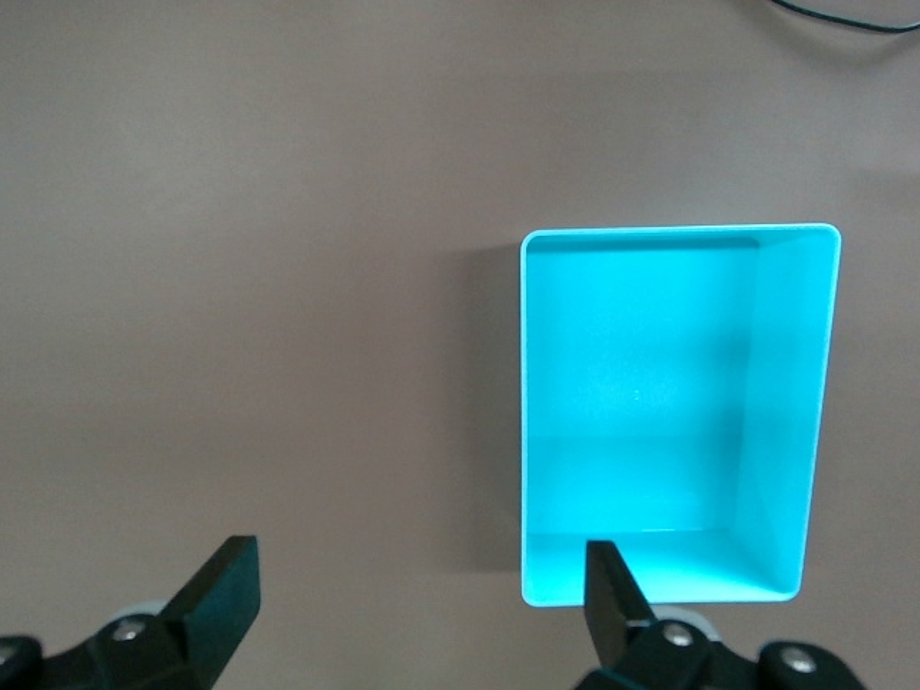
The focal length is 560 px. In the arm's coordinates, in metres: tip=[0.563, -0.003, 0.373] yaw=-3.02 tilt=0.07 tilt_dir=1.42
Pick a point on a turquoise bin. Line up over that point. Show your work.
Turquoise bin: at (676, 344)
Where the gripper would land: (455, 337)
Error right in the image ≈ 0.210 m
Error up in the image ≈ -0.011 m
Image right, in the arm's axes = (cos(yaw), sin(yaw)) = (cos(-3.02), sin(-3.02)) = (-0.993, -0.121)
Image up, in the arm's axes = (-sin(yaw), cos(yaw)) = (0.121, -0.993)
Move = error right × image right + error up × image up = 0.210 × (-0.993, -0.121) + (-0.011) × (0.121, -0.993) = (-0.210, -0.014) m
New position = tip + move = (0.563, -0.003) + (-0.210, -0.014) = (0.353, -0.017) m
Length of the move = √((-0.210)² + (-0.014)²) = 0.210 m
Lined up before the move (within 0.02 m)? 0.210 ≥ 0.02, so no
